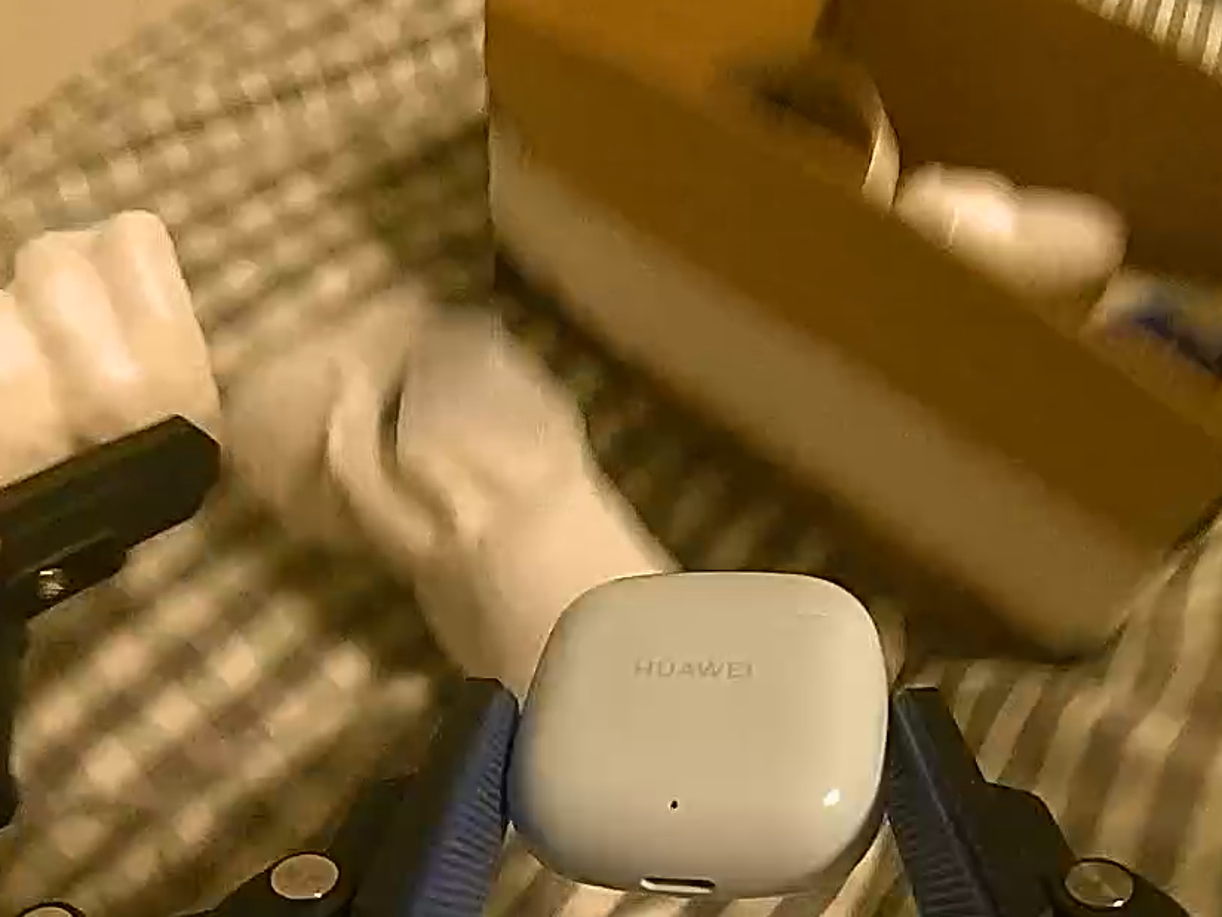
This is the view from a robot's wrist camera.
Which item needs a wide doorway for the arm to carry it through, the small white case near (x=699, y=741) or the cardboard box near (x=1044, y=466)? the cardboard box
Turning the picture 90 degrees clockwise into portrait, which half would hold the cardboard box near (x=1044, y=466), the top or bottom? bottom
